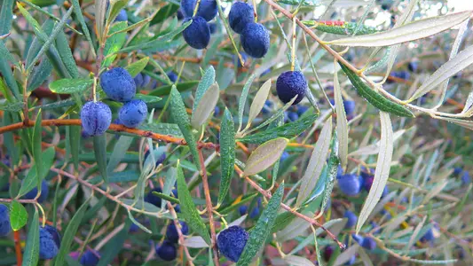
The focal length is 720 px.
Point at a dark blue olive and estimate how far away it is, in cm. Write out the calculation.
Pixel: (232, 242)
Edges: (228, 259), (237, 226)
Size in pixels = √((237 - 228)² + (259 - 226)²) = 34 px
Physical size ≈ 1.1 cm
Depth = focal length · physical size / size in pixels = 720 · 1.1 / 34 = 23.3 cm
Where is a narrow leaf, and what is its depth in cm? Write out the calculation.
Pixel: (405, 32)
Edges: (328, 43), (470, 14)
Size in pixels = √((470 - 328)² + (43 - 14)²) = 145 px
Physical size ≈ 4.6 cm
Depth = focal length · physical size / size in pixels = 720 · 4.6 / 145 = 22.8 cm
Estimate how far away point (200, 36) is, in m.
0.284
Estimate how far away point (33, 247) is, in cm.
27.3
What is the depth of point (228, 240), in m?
0.243
